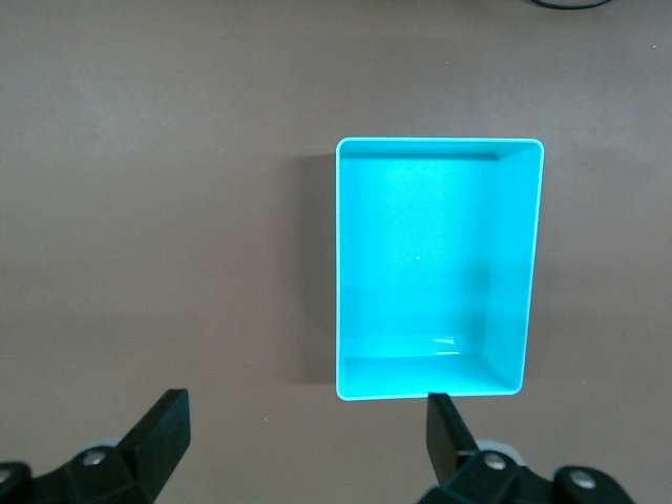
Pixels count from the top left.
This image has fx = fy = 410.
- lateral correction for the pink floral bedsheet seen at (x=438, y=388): not visible
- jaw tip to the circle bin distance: not in view
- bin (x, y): (x=519, y=263)
